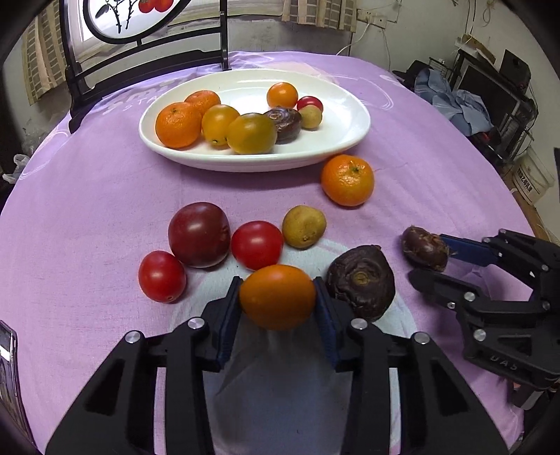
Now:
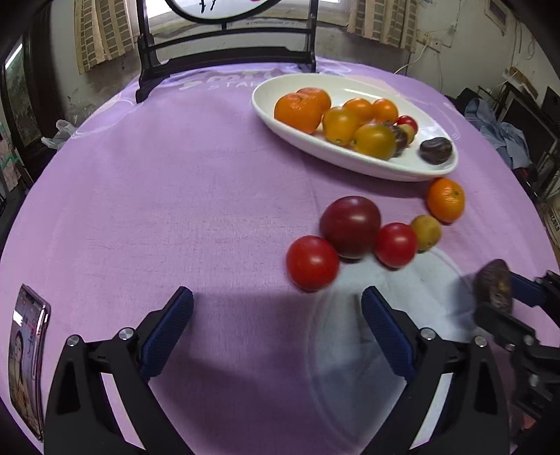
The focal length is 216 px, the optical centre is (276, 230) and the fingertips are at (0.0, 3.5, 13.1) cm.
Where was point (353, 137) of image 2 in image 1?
[226, 134]
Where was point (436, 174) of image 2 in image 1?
[328, 152]
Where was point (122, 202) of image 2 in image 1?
[48, 236]
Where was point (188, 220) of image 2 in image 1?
[86, 247]
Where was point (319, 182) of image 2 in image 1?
[191, 191]
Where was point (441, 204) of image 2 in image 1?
[336, 186]
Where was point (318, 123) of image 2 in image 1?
[200, 128]
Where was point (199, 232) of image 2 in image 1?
[93, 257]
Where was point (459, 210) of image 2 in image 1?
[366, 190]
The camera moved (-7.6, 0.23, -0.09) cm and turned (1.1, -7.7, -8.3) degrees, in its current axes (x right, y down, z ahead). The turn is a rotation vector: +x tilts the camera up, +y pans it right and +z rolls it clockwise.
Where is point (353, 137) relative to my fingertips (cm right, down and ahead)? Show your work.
In image 1: (226, 134)
Lens distortion: too large to triangulate
Depth by eye ≈ 17.4 cm
Right of the camera ≈ 6.9 cm
Down from the camera ≈ -8.5 cm
From the fingertips = (right, down, depth) - fingertips = (6.9, -8.5, 17.4) - (0.0, 3.5, 13.1) = (6.9, -12.0, 4.3) cm
Between the fingers? no
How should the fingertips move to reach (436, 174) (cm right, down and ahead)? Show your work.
In image 1: (328, 152)
Lens distortion: too large to triangulate
Depth by eye ≈ 14.0 cm
Right of the camera ≈ 13.4 cm
Down from the camera ≈ -4.8 cm
From the fingertips = (right, down, depth) - fingertips = (13.4, -4.8, 14.0) - (0.0, 3.5, 13.1) = (13.4, -8.3, 0.9) cm
Between the fingers? no
